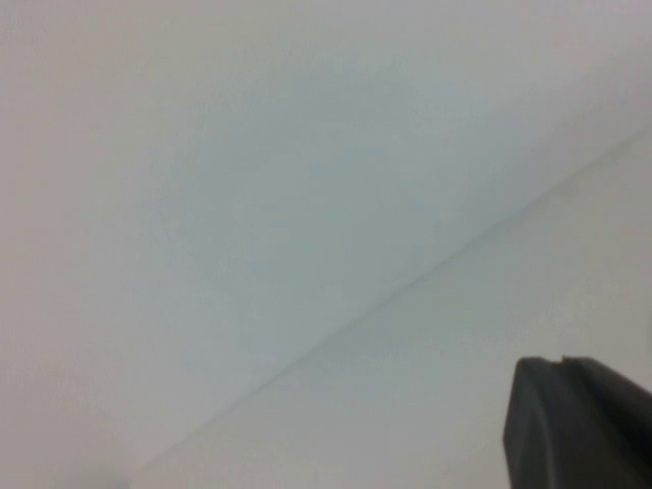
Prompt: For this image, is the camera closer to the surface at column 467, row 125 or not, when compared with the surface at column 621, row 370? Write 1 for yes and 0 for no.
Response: 0

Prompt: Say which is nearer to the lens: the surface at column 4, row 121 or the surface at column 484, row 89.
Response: the surface at column 4, row 121

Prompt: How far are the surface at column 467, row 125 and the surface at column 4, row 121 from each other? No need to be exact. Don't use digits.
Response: forty-one centimetres

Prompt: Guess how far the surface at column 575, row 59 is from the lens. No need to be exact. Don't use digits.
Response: sixty-one centimetres

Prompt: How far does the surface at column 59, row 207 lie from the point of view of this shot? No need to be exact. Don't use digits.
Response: fifty-three centimetres

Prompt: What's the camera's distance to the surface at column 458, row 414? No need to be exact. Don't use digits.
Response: fifty-three centimetres

